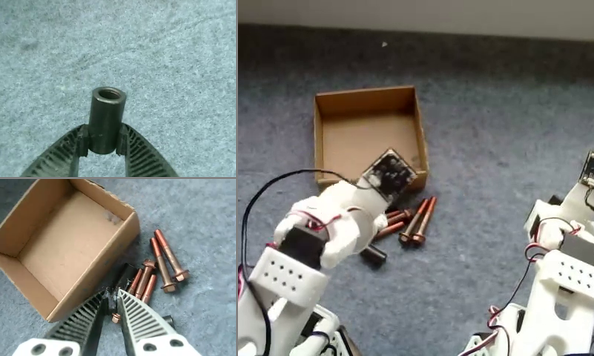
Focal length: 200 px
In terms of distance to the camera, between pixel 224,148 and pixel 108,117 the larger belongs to pixel 224,148.
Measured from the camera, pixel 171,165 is 6.7 inches away.
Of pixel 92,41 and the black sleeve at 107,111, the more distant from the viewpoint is pixel 92,41.
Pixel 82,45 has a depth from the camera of 7.5 inches.
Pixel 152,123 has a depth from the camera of 7.0 inches.
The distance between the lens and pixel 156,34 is 7.5 inches.
